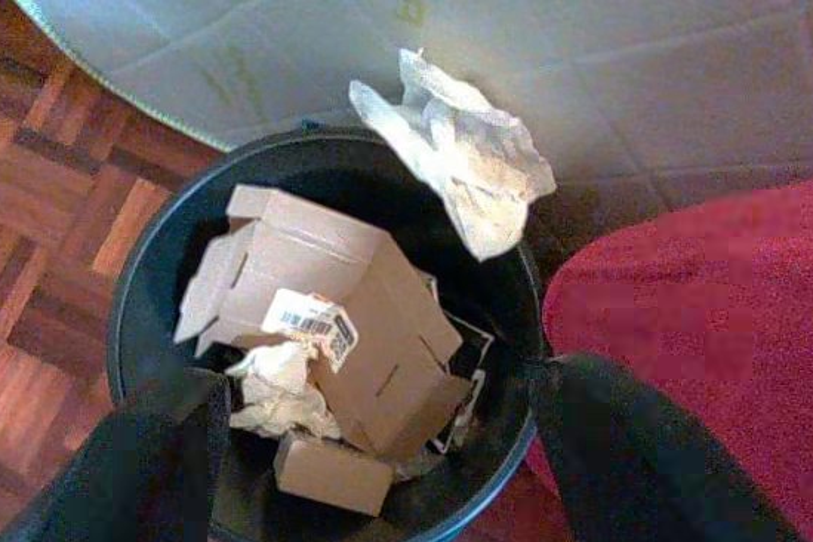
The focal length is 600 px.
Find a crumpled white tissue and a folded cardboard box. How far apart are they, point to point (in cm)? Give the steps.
Crumpled white tissue: pixel (459, 139), depth ≈ 39.6 cm
Folded cardboard box: pixel (342, 320), depth ≈ 54.6 cm
Gap in the image plane ≈ 14.0 cm
Depth gap = 54.6 - 39.6 = 15.0 cm
Distance = √(gap in the image plane² + depth gap²) = √(14.0² + 15.0²) = 20.5 cm
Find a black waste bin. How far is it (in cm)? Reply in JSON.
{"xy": [138, 289], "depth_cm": 42.0}
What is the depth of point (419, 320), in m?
0.47
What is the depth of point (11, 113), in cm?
77.4
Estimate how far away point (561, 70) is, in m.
0.34
